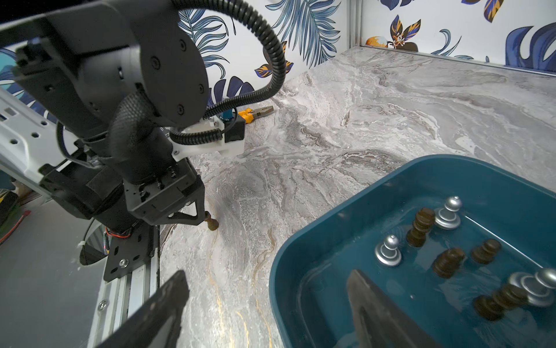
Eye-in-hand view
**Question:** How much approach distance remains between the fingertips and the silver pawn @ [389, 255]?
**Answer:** roughly 0.088 m

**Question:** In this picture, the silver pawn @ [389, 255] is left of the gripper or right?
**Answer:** right

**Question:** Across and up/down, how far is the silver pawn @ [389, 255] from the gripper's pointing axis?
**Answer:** 0.128 m to the right / 0.083 m down

